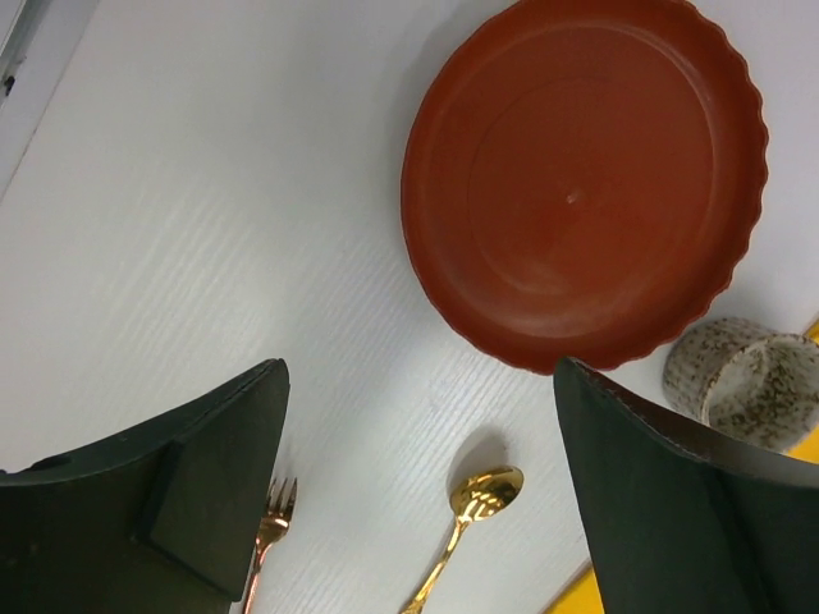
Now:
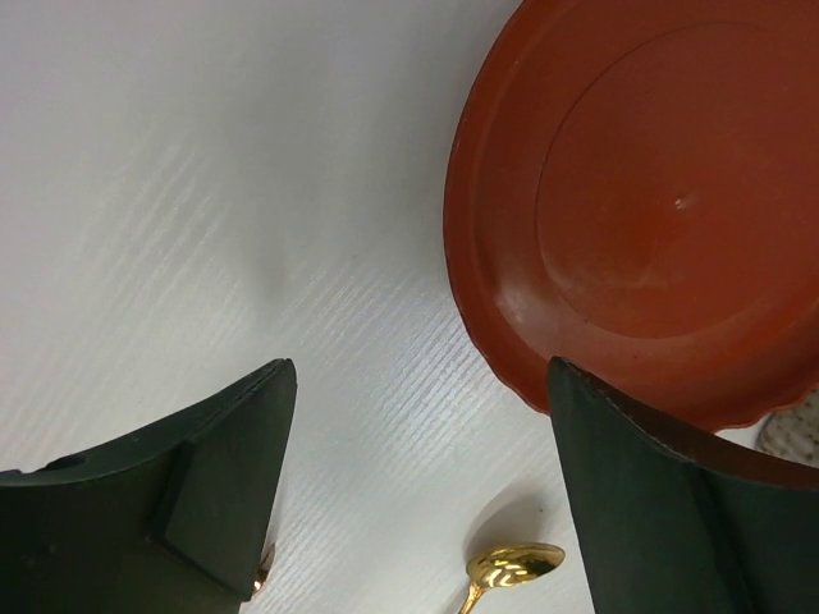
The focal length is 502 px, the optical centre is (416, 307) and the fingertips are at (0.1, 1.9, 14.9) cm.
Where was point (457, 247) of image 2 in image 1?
[414, 238]
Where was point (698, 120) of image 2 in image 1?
[573, 139]
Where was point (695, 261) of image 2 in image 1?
[589, 238]
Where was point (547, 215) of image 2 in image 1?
[476, 213]
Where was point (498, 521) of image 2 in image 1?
[472, 460]
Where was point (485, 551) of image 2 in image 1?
[463, 482]
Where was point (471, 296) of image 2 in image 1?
[429, 270]
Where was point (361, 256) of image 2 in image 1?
[349, 249]
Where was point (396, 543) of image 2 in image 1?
[391, 486]
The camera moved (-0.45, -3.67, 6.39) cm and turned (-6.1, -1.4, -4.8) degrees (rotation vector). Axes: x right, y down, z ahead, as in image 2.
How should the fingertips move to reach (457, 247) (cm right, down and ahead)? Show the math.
In image 1: (414, 238)
Lens distortion: small
Without the rotation = (414, 238) rotated by (6.1, 1.4, 4.8) degrees = (435, 183)
Parallax in y = 183 − 247 = -64 px
Pixels from centre = 183 − 307 = -124 px
Depth = (focal length × move down − pixels from centre × move ahead) ÷ parallax = (502 × (-3.67) − (-124) × 6.39) ÷ (-64) = (-1842.34 − (-792.36)) ÷ (-64) = -1049.98 ÷ (-64) = 16.4 cm
Right of the camera = (x − centre x) × depth ÷ focal length = (457 − 416) × 16.4 ÷ 502 = 1.3 cm
Down from the camera = (y − centre y) × depth ÷ focal length = (247 − 307) × 16.4 ÷ 502 = -2.0 cm
Offset = (right, down, depth) − fingertips = (1.3, -2.0, 16.4) − (0.1, 1.9, 14.9) = (1.2, -3.9, 1.5) cm
Between the fingers? no
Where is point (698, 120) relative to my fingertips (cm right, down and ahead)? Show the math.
In image 1: (573, 139)
Lens distortion: small
Without the rotation = (573, 139) rotated by (6.1, 1.4, 4.8) degrees = (610, 91)
Parallax in x = 610 − 698 = -88 px
Pixels from centre = 610 − 416 = 194 px
Depth = (focal length × move right − pixels from centre × move ahead) ÷ parallax = (502 × (-0.45) − 194 × 6.39) ÷ (-88) = (-225.9 − 1239.66) ÷ (-88) = -1465.56 ÷ (-88) = 16.7 cm
Right of the camera = (x − centre x) × depth ÷ focal length = (698 − 416) × 16.7 ÷ 502 = 9.4 cm
Down from the camera = (y − centre y) × depth ÷ focal length = (120 − 307) × 16.7 ÷ 502 = -6.2 cm
Offset = (right, down, depth) − fingertips = (9.4, -6.2, 16.7) − (0.1, 1.9, 14.9) = (9.3, -8.1, 1.8) cm
Between the fingers? no
